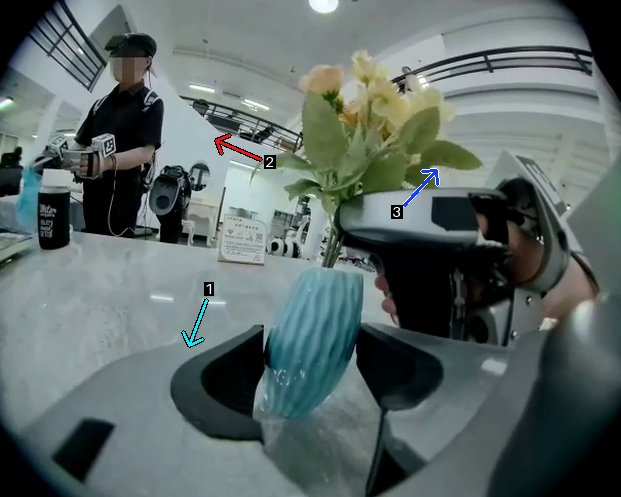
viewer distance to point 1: 0.4 ft
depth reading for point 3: 7.0 ft
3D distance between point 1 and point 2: 12.2 ft
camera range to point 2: 8.1 ft
